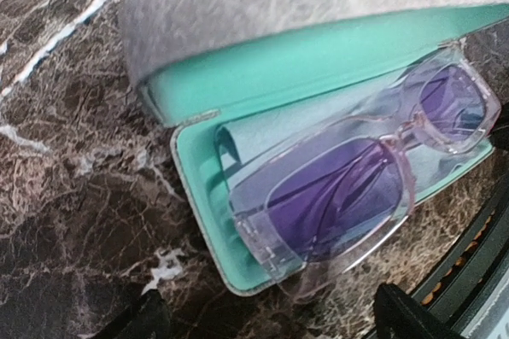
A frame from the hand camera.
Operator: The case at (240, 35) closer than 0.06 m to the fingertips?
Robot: No
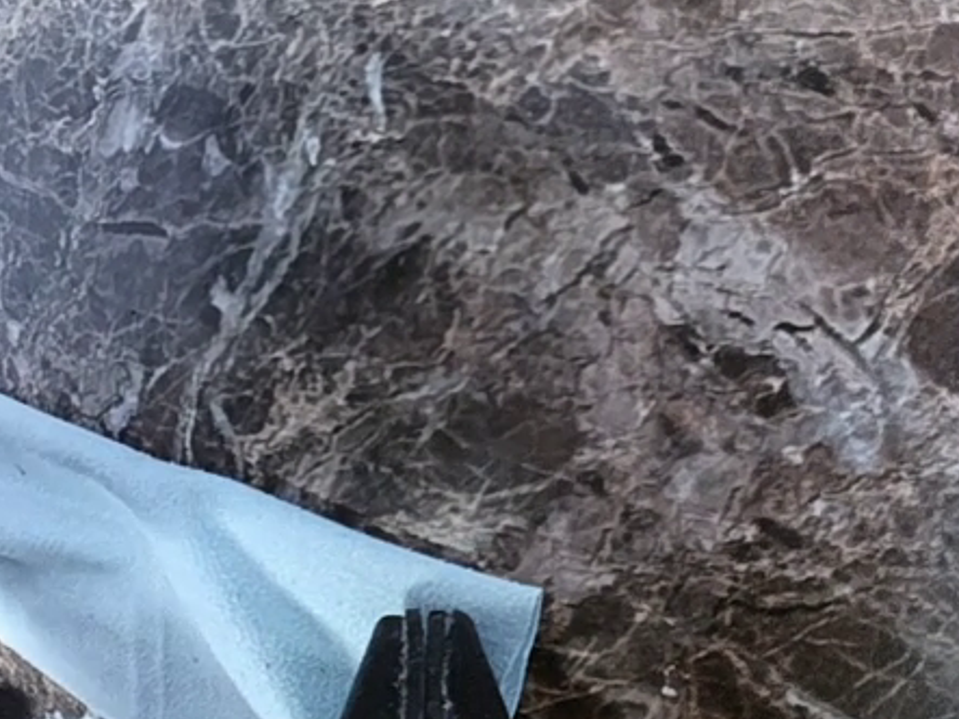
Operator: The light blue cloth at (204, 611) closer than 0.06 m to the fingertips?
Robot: Yes
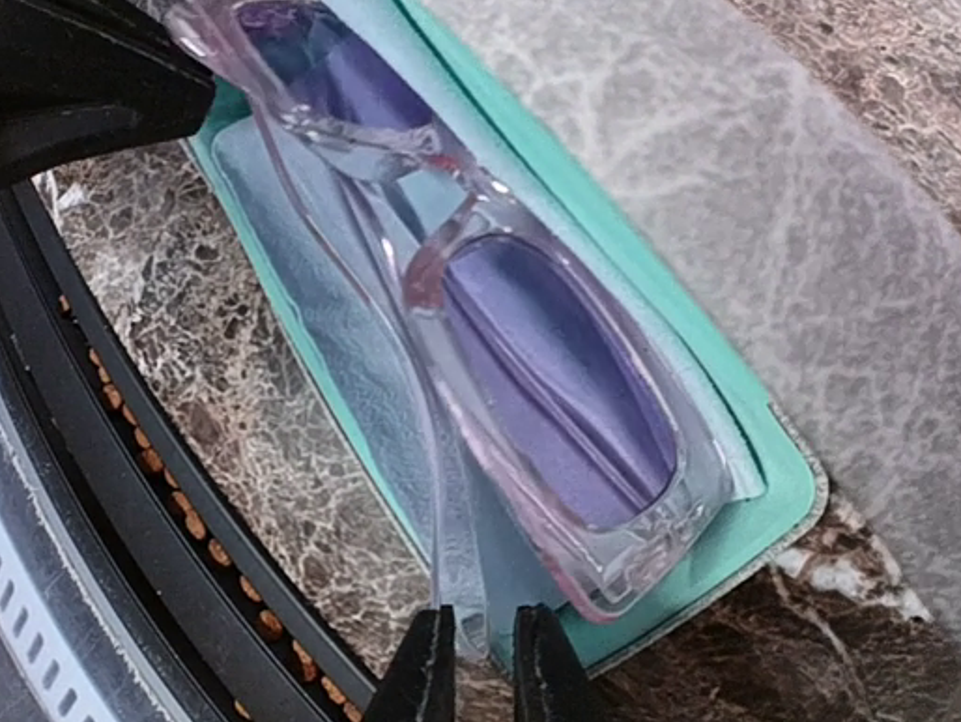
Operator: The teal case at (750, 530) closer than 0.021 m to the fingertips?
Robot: No
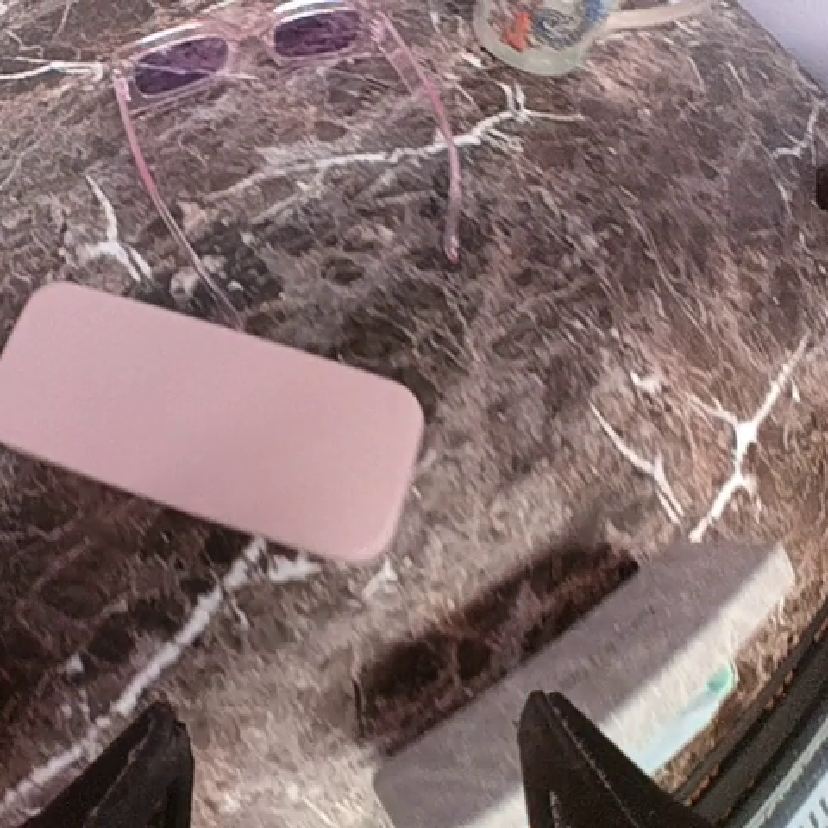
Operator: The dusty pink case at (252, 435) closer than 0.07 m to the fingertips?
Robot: No
